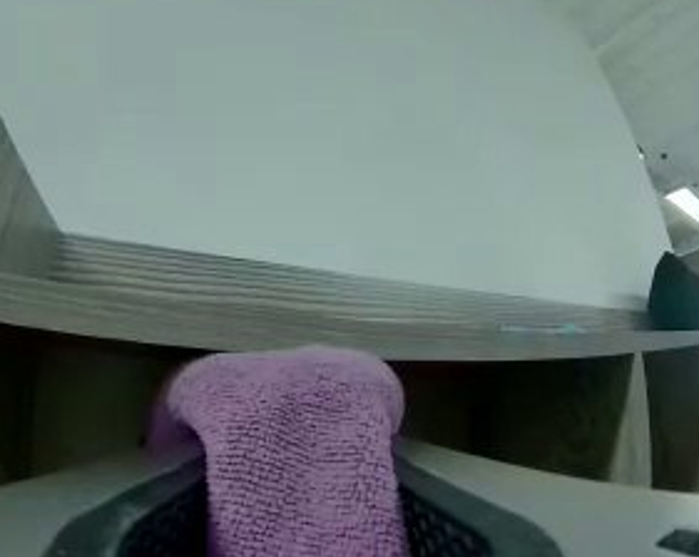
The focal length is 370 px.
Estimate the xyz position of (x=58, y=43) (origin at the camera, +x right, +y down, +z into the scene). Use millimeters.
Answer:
(-220, -180, 203)

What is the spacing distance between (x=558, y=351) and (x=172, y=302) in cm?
15.0

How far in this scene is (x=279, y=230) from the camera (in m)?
0.258

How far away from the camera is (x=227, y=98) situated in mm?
263

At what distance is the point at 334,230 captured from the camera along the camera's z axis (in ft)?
0.917

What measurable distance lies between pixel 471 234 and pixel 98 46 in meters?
0.364

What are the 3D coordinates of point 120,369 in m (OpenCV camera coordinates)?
(-0.125, 0.053, 0.184)

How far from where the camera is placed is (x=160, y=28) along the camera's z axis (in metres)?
0.248

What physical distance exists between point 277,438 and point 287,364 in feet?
0.065

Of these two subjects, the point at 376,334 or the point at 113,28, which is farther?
the point at 113,28

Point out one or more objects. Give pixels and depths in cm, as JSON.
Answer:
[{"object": "cloth", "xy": [302, 543], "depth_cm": 7.8}, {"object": "wood-grain shelf", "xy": [247, 284], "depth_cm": 22.0}]

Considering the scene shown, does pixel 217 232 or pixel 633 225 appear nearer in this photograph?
pixel 217 232

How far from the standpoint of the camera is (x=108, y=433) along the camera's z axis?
172mm

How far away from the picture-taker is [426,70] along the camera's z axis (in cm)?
39.6

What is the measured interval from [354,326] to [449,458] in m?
0.044

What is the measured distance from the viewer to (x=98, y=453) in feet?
0.546

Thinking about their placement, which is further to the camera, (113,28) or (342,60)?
(342,60)

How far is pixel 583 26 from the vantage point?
4.815ft
